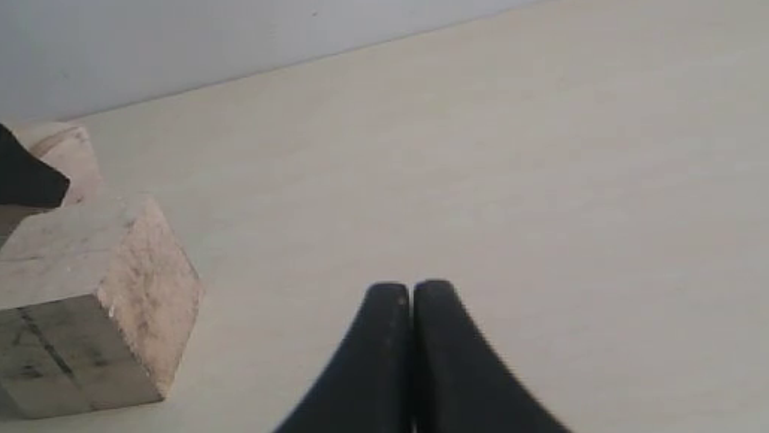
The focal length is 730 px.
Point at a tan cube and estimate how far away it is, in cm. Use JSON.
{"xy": [78, 317], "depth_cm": 35.1}
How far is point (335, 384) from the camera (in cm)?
8.5
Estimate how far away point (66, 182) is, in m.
0.47
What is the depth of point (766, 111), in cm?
45.9
